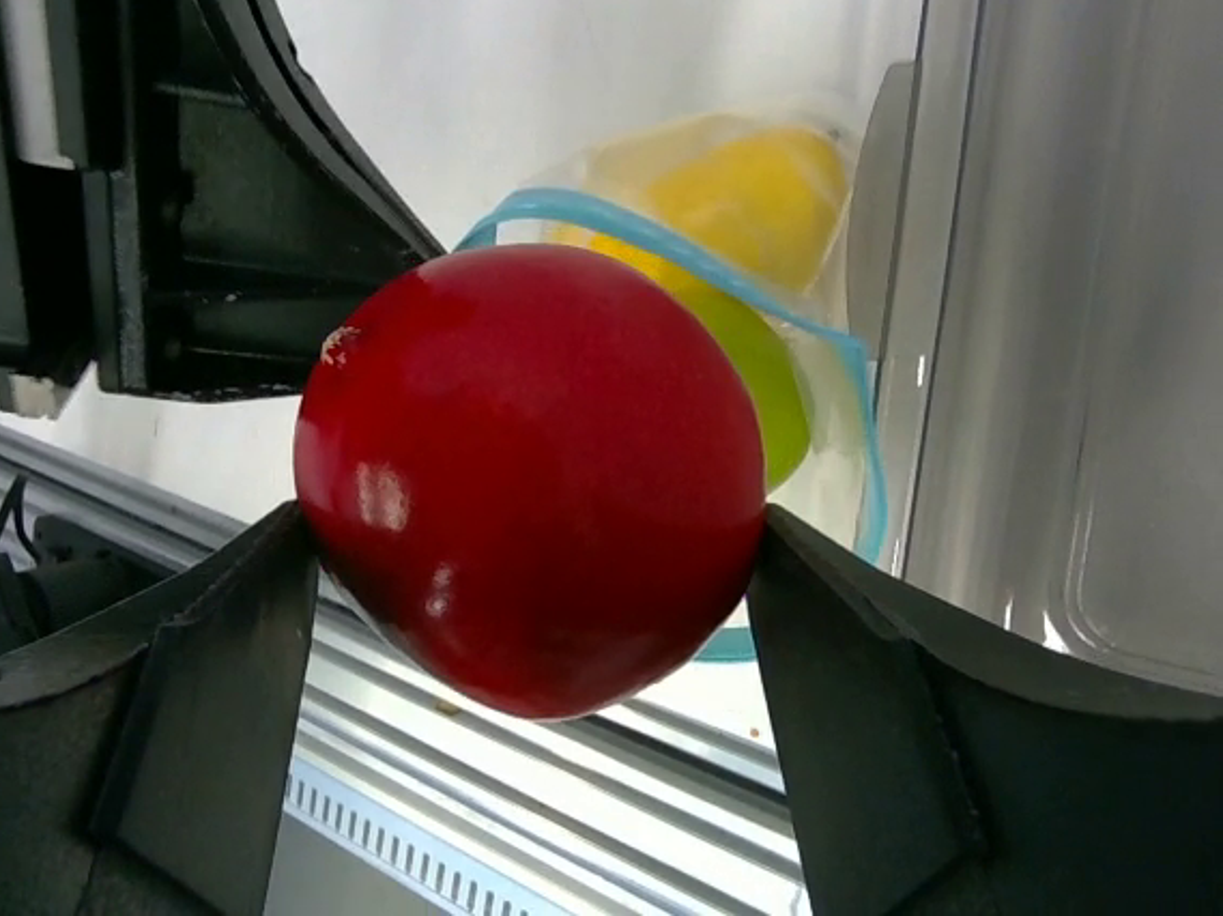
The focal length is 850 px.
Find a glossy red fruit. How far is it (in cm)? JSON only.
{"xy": [531, 463], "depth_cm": 11.1}
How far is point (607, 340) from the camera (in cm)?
11.6
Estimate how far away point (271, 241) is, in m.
0.167
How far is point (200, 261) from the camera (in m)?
0.166
